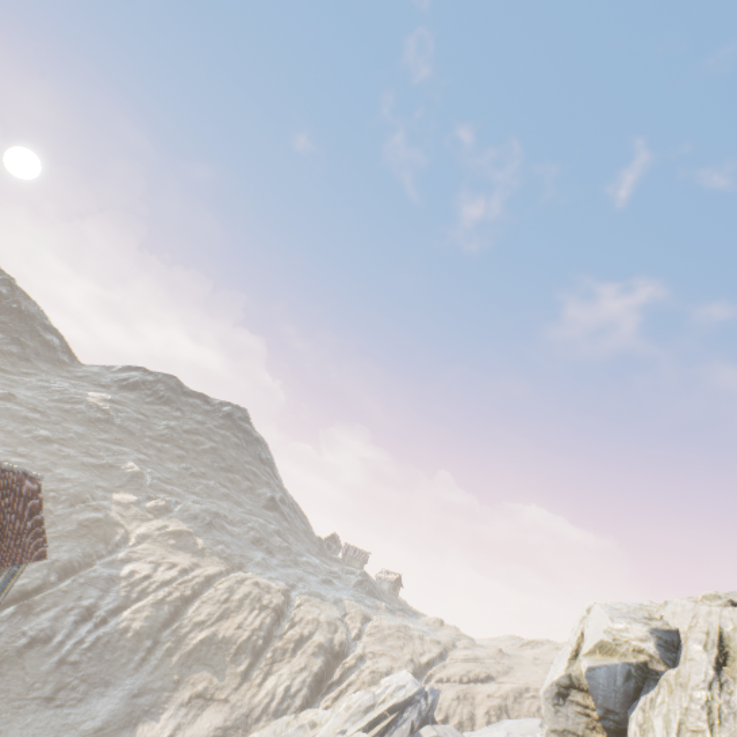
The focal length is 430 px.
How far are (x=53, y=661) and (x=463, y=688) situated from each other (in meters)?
36.1

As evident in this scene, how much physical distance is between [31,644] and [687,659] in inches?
1681

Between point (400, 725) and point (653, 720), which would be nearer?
point (653, 720)

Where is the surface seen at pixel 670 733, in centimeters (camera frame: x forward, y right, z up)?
(1790, 1262, -1534)

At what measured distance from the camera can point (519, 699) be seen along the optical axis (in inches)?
1666

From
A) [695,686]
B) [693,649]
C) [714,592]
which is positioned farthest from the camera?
[714,592]

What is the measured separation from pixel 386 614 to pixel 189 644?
35.5 meters

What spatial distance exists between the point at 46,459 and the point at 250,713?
45.5 m

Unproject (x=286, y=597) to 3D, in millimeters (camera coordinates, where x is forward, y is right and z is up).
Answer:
(54800, -10545, -29301)

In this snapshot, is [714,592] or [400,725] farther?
[400,725]

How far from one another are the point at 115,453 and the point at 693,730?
81196mm

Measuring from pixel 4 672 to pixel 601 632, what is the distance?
129 feet

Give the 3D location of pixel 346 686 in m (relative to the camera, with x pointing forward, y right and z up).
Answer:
(39.82, -2.03, -29.65)

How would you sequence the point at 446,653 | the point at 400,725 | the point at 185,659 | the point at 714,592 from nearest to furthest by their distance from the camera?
the point at 714,592
the point at 400,725
the point at 185,659
the point at 446,653

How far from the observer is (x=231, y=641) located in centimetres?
4196

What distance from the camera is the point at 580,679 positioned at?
2435cm

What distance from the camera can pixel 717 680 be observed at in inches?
707

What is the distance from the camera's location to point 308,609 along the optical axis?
52.8m

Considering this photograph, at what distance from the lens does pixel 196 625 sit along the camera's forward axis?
42266 mm

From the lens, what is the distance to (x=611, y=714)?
21.4 meters

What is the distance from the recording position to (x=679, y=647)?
70.7ft

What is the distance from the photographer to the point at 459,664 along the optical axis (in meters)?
50.0

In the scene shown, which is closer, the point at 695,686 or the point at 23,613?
the point at 695,686
